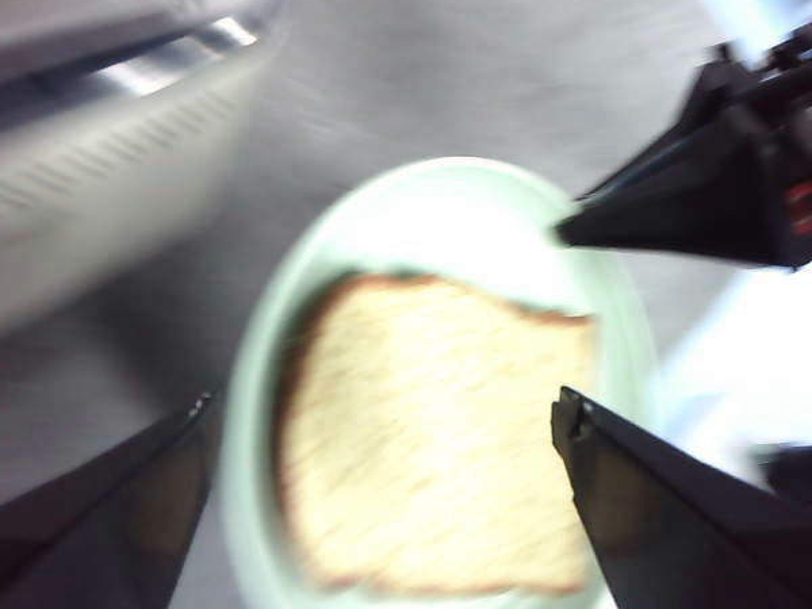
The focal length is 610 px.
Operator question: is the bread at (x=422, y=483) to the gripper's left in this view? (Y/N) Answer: N
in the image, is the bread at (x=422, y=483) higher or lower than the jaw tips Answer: lower
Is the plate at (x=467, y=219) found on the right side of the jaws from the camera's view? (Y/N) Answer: Y
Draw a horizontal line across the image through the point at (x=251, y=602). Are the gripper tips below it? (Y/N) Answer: N
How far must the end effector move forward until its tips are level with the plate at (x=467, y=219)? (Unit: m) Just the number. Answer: 0.134
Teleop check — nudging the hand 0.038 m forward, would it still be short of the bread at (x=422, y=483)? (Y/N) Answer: Y
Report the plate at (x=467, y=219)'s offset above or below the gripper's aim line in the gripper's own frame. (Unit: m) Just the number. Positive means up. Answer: 0.008
